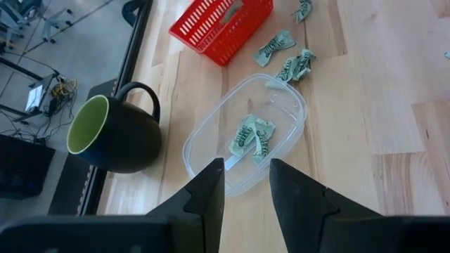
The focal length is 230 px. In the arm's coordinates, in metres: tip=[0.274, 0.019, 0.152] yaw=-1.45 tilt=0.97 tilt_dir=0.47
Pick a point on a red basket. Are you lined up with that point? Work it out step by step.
Red basket: at (216, 39)
Going straight down, the gripper lands at: (305, 217)
Error right in the picture ≈ -0.070 m
Error up in the picture ≈ 0.230 m
Picture right, in the arm's axes = (cos(yaw), sin(yaw)) = (cos(-1.45), sin(-1.45)) = (0.121, -0.993)
Picture up, in the arm's axes = (-sin(yaw), cos(yaw)) = (0.993, 0.121)
Move = error right * picture right + error up * picture up = -0.070 * (0.121, -0.993) + 0.230 * (0.993, 0.121) = (0.220, 0.097) m
Target = tip + move = (0.274, 0.019) + (0.220, 0.097) = (0.494, 0.116) m
Distance to move = sqrt(0.220^2 + 0.097^2) = 0.240 m
Lined up (within 0.02 m)? 0.240 >= 0.02, so no
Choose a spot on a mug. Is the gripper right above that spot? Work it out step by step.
Mug: at (114, 138)
Going straight down, the gripper lands at: (305, 217)
Error right in the picture ≈ -0.201 m
Error up in the picture ≈ 0.096 m
Picture right, in the arm's axes = (cos(yaw), sin(yaw)) = (cos(-1.45), sin(-1.45)) = (0.121, -0.993)
Picture up, in the arm's axes = (-sin(yaw), cos(yaw)) = (0.993, 0.121)
Move = error right * picture right + error up * picture up = -0.201 * (0.121, -0.993) + 0.096 * (0.993, 0.121) = (0.071, 0.211) m
Target = tip + move = (0.274, 0.019) + (0.071, 0.211) = (0.345, 0.230) m
Distance to move = sqrt(0.071^2 + 0.211^2) = 0.223 m
Lined up (within 0.02 m)? 0.223 >= 0.02, so no
